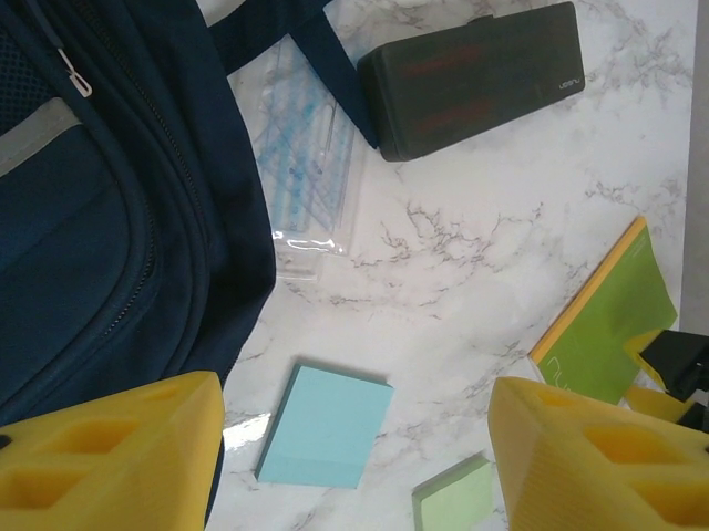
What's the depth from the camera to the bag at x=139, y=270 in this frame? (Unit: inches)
Roughly 5.5 inches
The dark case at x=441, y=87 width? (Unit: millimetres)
Roughly 67 millimetres
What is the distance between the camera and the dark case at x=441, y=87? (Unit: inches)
Roughly 10.5 inches
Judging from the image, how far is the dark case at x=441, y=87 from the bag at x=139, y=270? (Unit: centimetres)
Roughly 21.1 centimetres
